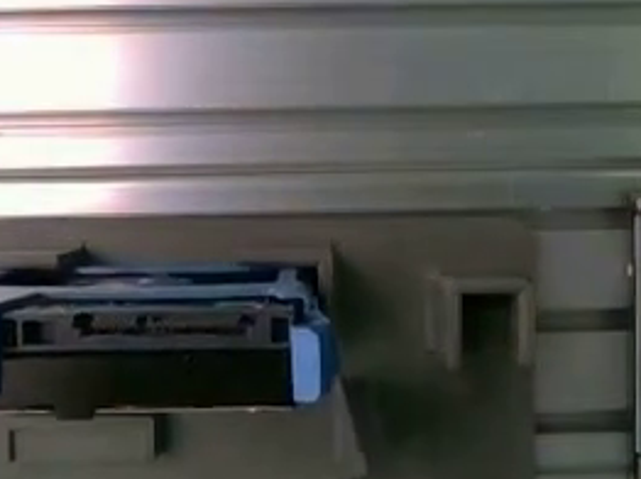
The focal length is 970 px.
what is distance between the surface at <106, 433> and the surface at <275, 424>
roughly 6 cm
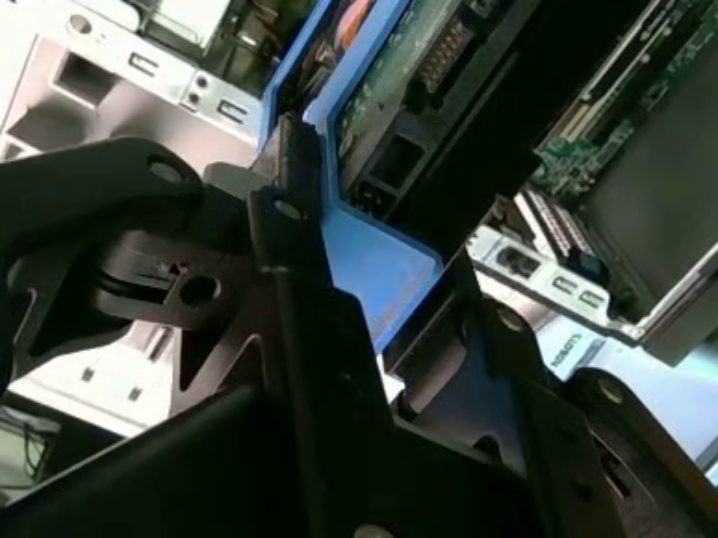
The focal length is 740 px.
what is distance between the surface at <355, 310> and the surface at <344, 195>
roughly 5 cm
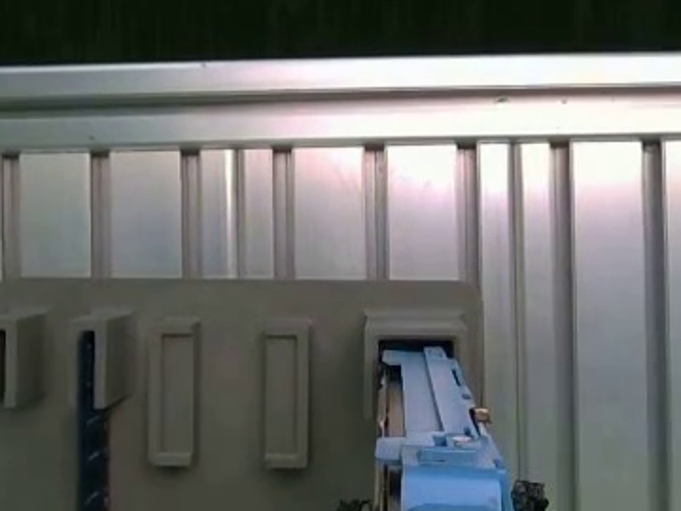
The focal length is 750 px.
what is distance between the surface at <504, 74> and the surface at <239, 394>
roughly 17 cm
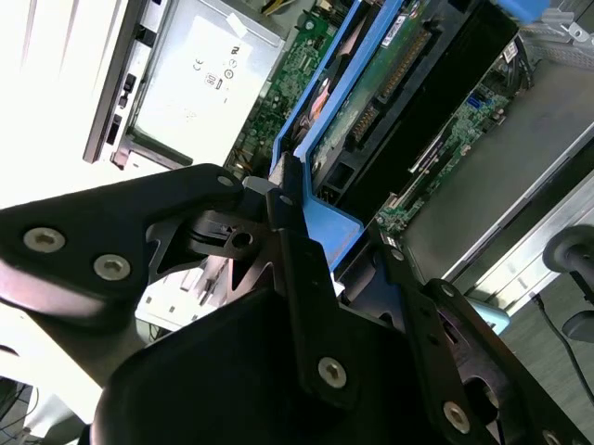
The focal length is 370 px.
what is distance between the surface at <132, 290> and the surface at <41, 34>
roughly 28 cm
